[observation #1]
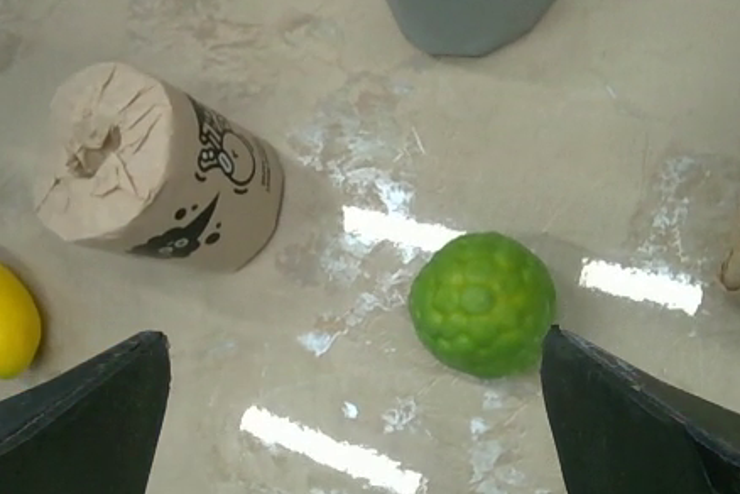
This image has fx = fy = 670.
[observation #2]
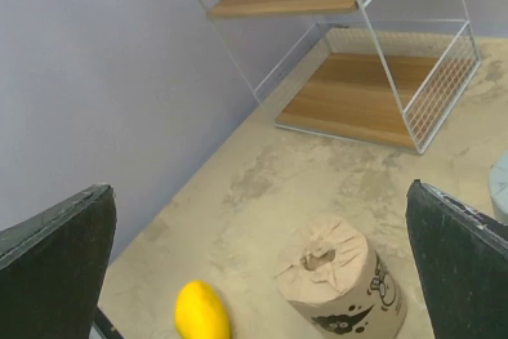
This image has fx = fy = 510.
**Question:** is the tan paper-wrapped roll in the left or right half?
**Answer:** Right

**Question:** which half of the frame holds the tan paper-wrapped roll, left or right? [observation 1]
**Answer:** Left

